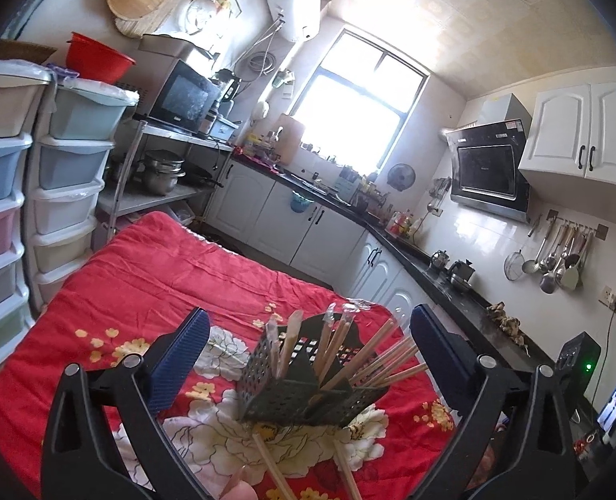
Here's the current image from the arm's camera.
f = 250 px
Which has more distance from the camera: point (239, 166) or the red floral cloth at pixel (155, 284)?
Point (239, 166) is more distant.
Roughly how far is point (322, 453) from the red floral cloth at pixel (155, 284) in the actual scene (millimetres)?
I'd say 380 mm.
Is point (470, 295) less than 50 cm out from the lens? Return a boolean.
false
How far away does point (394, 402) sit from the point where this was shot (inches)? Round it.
Estimated at 16 in.
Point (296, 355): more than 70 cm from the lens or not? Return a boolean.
false
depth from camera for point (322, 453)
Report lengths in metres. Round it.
Around 0.25 m.
